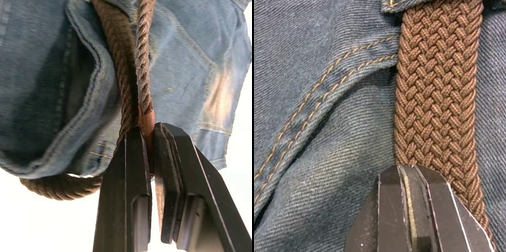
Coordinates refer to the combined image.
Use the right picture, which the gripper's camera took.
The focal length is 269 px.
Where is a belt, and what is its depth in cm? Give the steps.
Pixel: (437, 101)
Endpoints: (394, 121), (475, 118)
Size in the image = √((475 − 394)² + (121 − 118)²) = 81 px
True size ≈ 2.9 cm
Distance from the camera = focal length × true size / size in the image = 269 × 2.9 / 81 = 9.6 cm
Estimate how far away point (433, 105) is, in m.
0.095
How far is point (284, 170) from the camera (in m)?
0.089
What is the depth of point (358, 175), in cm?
9.0
